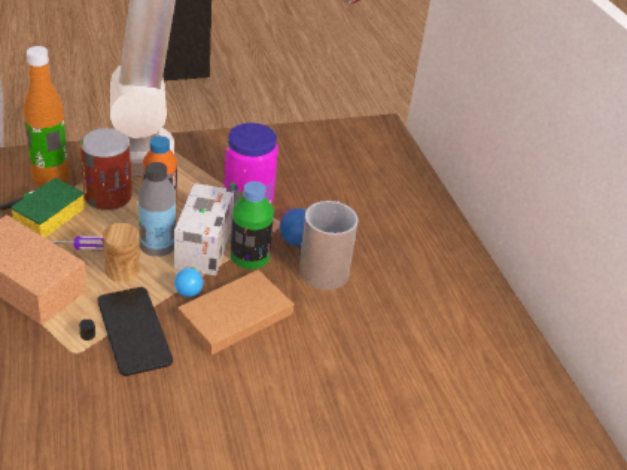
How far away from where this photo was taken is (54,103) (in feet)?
4.161

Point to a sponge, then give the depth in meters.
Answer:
[48,207], 1.260 meters

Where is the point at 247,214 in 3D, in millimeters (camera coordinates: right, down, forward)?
(-90, -28, 1198)

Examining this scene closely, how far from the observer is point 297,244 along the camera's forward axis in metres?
1.284

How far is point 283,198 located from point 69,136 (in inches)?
64.79

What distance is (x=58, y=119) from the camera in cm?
128.7

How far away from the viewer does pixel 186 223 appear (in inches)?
47.42

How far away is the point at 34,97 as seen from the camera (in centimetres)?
125.3

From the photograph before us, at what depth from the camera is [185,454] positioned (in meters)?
1.008

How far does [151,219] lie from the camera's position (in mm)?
1208

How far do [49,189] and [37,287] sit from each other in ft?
0.781

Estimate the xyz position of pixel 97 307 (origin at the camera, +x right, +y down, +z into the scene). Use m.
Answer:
(-0.293, 0.099, 1.166)

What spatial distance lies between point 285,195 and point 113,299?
13.98 inches

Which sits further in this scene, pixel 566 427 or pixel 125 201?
pixel 125 201

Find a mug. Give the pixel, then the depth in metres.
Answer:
(325, 249), 1.192 metres

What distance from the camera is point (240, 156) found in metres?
1.285

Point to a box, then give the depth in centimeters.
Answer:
(234, 311), 116.0 centimeters

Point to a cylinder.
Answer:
(121, 252)

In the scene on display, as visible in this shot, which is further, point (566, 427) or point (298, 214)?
point (298, 214)

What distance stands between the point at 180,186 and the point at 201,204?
158 millimetres
